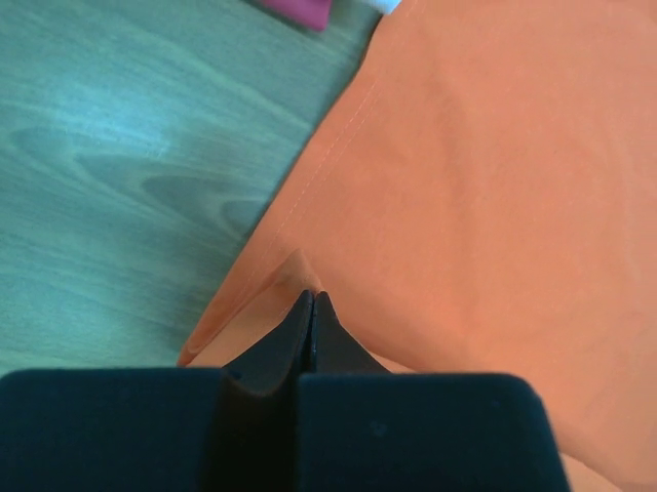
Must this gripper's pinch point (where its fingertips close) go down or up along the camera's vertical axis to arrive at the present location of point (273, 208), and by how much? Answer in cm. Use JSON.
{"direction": "up", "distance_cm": 4.0}

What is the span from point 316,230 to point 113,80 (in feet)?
0.370

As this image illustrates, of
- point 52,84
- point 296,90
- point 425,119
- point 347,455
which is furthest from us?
point 425,119

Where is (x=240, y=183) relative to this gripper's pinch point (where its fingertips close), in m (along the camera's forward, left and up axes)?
(0.045, 0.037, 0.051)

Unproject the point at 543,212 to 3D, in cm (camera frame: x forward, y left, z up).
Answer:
(26.1, -13.9, 2.5)

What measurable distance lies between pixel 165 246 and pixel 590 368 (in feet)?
1.040

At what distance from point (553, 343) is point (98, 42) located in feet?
1.063

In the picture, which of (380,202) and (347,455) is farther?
(380,202)

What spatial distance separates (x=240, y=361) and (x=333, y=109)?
0.153m

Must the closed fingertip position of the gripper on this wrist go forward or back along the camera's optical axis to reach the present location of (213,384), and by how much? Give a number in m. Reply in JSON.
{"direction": "back", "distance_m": 0.113}

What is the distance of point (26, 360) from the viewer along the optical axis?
0.177 meters

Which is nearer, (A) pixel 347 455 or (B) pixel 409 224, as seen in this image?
(A) pixel 347 455

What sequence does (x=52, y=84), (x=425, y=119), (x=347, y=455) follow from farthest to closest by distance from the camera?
1. (x=425, y=119)
2. (x=52, y=84)
3. (x=347, y=455)

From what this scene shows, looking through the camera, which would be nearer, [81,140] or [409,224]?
[81,140]

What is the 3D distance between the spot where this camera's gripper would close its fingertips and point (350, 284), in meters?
0.076

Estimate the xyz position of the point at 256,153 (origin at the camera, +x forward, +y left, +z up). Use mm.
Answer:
(194, 36, 47)

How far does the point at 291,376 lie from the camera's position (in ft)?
0.243

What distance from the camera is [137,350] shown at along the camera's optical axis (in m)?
0.192

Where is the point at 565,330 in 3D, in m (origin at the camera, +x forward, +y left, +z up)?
(0.290, -0.170, -0.058)

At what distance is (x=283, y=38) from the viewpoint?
188 millimetres

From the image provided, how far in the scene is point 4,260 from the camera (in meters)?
0.168

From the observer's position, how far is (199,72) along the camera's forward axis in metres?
0.179

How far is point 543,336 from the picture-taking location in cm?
28.3

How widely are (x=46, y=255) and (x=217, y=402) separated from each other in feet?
0.578

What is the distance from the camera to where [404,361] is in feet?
0.806

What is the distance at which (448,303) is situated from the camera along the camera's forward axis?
248 millimetres

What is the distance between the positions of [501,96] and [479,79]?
0.018 m
